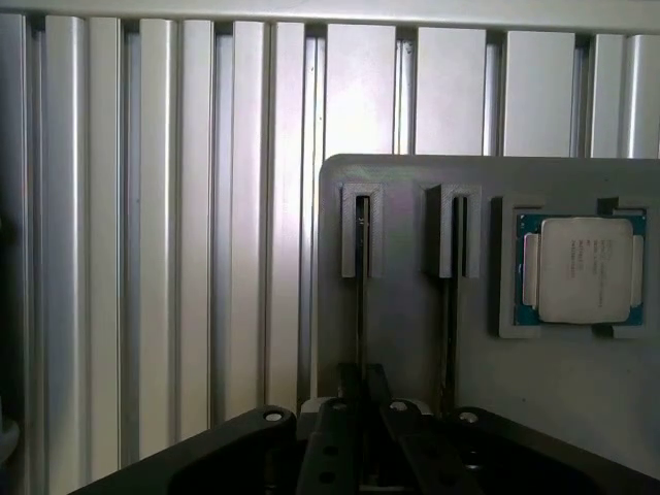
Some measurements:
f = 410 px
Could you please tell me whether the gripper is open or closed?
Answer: Closed, or nearly so
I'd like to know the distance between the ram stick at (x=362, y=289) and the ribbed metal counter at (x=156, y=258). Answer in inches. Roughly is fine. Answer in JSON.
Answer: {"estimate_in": 4}
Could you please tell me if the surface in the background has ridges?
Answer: Yes, it does
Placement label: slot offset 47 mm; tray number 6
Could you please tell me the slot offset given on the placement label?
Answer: The slot offset is 47 mm.
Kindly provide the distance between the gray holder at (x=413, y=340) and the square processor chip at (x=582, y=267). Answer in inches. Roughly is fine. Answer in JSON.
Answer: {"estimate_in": 3}
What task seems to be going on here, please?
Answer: The robot seems to be handling thin computer parts held upright in a grey holder.
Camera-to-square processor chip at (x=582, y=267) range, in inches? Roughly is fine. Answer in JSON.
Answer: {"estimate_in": 6}
